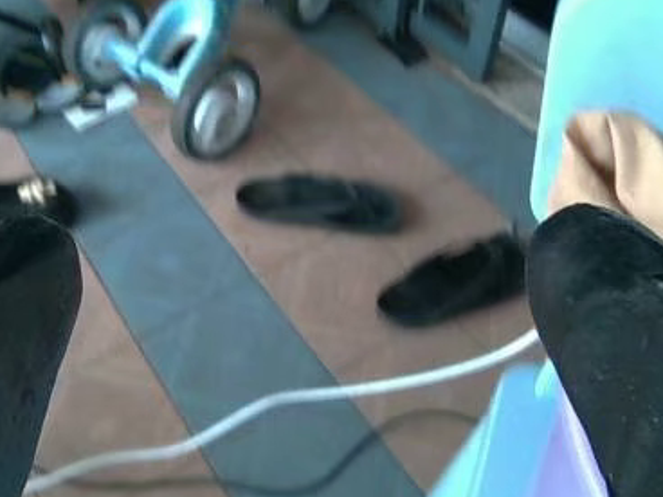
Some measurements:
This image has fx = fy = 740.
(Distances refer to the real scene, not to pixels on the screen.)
Prompt: For the log: distance between the spot at (x=382, y=325) and the spot at (x=150, y=123)?
Response: They're about 54.2 centimeters apart.

Prompt: is the spot at (x=71, y=472) closer than 130 centimeters to the camera
Response: Yes

Prompt: Say the depth of the spot at (x=308, y=442).
Response: Estimated at 90.0 centimeters.

Prompt: which one closer to camera, the spot at (x=552, y=299) or the spot at (x=476, y=220)?
Response: That would be the spot at (x=552, y=299).

